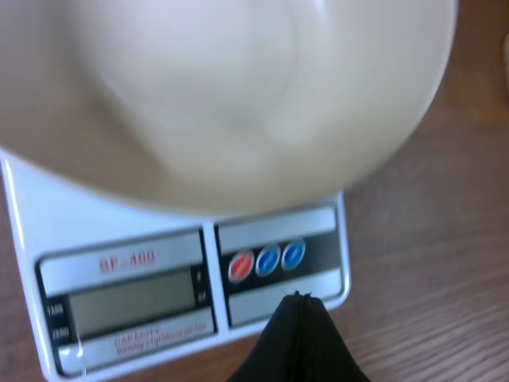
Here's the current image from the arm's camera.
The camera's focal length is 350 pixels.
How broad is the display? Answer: About 2 cm
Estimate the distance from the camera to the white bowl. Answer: About 15 cm
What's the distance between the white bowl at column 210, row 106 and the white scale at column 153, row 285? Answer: About 9 cm
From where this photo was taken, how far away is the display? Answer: About 15 cm
